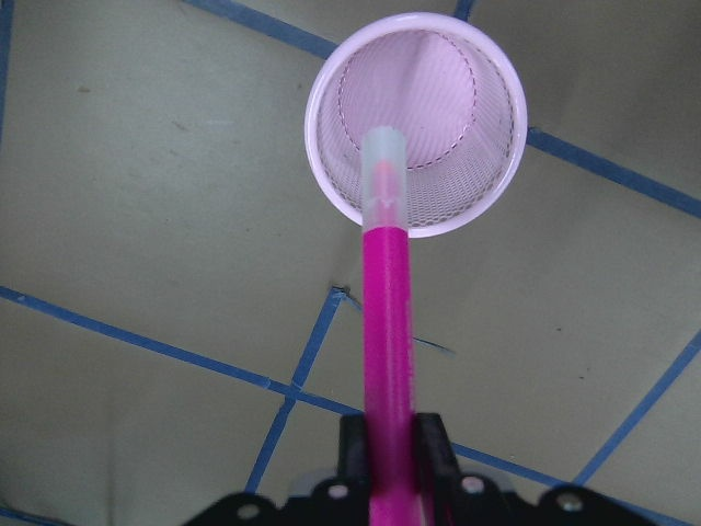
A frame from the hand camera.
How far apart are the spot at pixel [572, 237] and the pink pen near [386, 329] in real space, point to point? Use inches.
I get 8.7 inches.
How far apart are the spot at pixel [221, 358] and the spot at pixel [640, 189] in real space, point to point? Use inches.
I get 12.0 inches.
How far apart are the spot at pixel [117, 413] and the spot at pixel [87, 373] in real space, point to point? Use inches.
I get 1.7 inches.
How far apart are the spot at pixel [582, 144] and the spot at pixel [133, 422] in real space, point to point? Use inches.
I get 15.3 inches.
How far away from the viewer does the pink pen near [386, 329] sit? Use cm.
Roughly 15.1 centimeters from the viewpoint.
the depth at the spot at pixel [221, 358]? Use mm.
Close to 382 millimeters.
